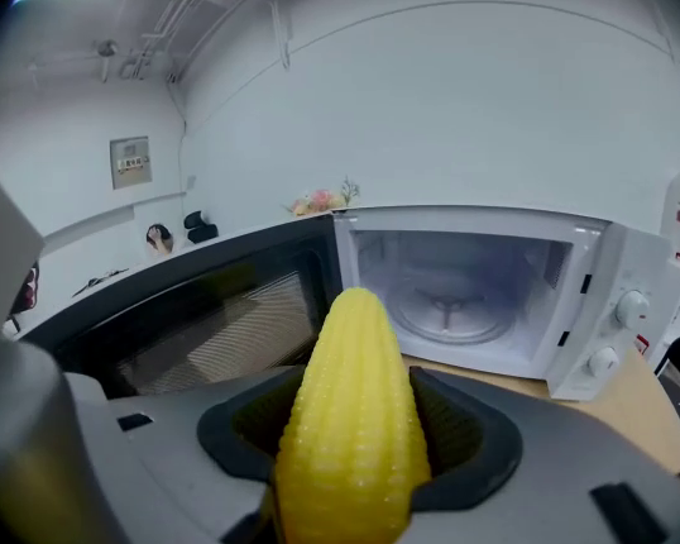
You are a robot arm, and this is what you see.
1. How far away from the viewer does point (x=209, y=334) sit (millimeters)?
162 millimeters
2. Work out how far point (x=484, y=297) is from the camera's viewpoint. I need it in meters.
0.334 meters
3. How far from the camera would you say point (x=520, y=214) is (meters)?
0.135 meters
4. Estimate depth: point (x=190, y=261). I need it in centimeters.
13.5 centimeters
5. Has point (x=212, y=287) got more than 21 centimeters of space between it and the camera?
no
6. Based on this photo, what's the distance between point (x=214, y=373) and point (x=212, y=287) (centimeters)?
9.2 centimeters
